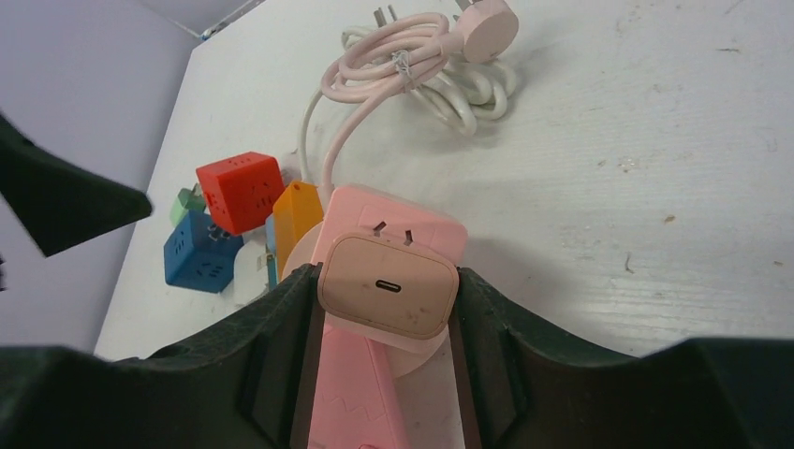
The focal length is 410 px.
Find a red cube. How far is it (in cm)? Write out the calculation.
Location: (241, 181)
Opposite edges: (206, 204), (282, 179)
Span in the image = √((282 − 206)² + (204 − 179)²) = 80 px
Actual span ≈ 7.7 cm
Distance from the camera = focal length × actual span ÷ span in the image = 410 × 7.7 ÷ 80 = 39.5 cm
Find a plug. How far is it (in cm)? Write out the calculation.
Location: (486, 27)
Opposite edges: (457, 31), (517, 31)
Span in the image = 517 − 457 = 60 px
Actual span ≈ 3.6 cm
Distance from the camera = focal length × actual span ÷ span in the image = 410 × 3.6 ÷ 60 = 24.6 cm
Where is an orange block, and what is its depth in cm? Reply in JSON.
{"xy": [296, 208], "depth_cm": 31.8}
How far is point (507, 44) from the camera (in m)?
0.249
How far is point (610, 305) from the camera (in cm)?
19.9
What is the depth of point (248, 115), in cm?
54.0
